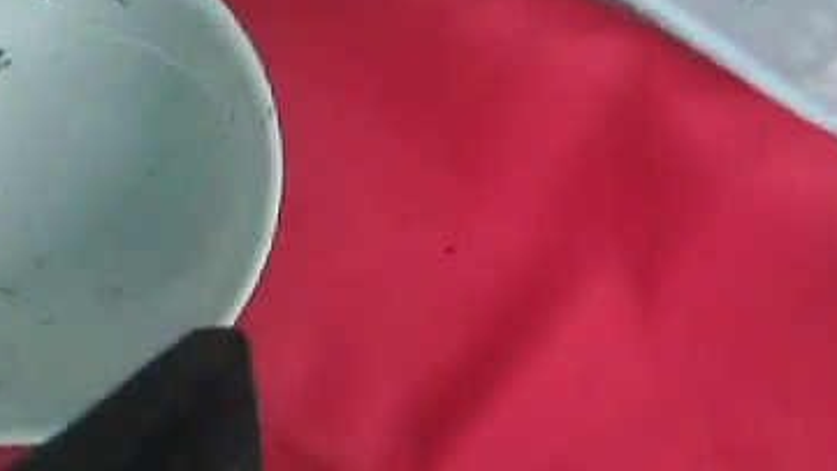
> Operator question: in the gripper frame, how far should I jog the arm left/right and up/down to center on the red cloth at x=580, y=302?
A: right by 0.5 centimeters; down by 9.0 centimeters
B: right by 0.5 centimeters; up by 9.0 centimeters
A
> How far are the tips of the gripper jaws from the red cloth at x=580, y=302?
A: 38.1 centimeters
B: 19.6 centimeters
B
